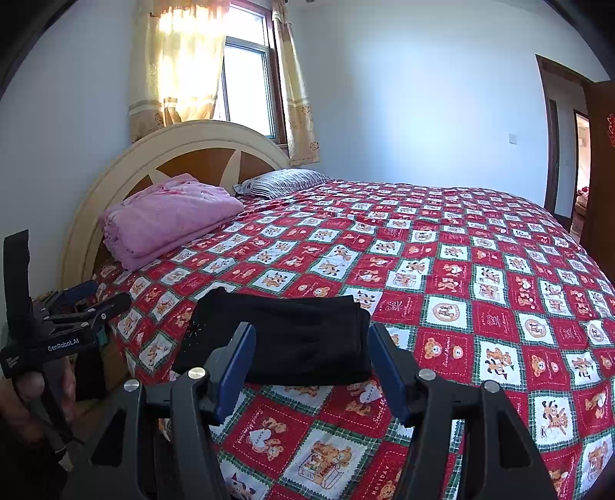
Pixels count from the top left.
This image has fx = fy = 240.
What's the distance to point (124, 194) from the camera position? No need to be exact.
33 in.
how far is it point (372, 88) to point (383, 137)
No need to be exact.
22 in.
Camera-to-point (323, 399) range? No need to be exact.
10 in.
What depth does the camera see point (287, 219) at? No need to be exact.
35 in.
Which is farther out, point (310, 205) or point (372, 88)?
Point (372, 88).
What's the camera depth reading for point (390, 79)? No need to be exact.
67 in.
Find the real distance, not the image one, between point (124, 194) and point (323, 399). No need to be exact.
47 in.
